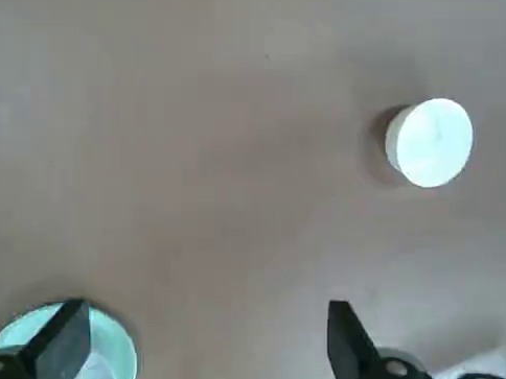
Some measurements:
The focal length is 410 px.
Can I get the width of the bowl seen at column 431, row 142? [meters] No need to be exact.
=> 0.12
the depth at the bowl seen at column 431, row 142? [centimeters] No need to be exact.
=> 57
